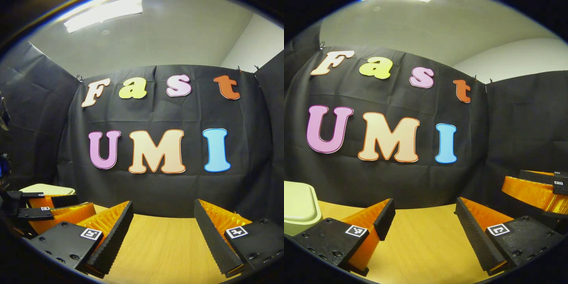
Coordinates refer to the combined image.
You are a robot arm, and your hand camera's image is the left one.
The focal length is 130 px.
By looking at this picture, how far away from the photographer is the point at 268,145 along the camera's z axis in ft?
1.810

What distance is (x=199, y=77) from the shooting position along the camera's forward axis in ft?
2.699

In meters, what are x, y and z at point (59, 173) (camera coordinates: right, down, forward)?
(-0.677, 0.252, 0.858)

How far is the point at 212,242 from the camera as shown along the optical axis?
2.35 inches

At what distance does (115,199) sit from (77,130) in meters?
0.652

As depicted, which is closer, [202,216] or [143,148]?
[202,216]

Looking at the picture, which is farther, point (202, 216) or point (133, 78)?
point (133, 78)

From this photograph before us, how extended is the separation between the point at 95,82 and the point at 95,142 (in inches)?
26.65

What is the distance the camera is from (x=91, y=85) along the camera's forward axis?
1.056 meters

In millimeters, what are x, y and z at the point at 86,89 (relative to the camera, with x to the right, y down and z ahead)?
(-539, -571, 1072)

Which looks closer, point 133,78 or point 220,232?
point 220,232

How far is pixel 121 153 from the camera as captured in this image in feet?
2.650

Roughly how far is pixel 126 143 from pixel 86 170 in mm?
378

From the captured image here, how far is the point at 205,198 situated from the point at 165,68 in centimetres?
116.0

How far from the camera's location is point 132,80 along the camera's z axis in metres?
0.978

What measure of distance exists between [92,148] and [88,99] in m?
0.508

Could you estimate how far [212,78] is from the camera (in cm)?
79.5

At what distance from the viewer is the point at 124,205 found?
0.133m

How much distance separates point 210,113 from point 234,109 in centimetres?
19.2

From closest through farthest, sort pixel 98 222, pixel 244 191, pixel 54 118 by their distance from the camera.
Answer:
pixel 98 222
pixel 244 191
pixel 54 118

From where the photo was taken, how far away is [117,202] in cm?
75.7

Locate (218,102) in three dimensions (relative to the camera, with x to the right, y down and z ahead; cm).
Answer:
(49.5, -31.5, 72.3)

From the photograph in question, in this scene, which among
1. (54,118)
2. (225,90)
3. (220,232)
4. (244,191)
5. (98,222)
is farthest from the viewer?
(54,118)
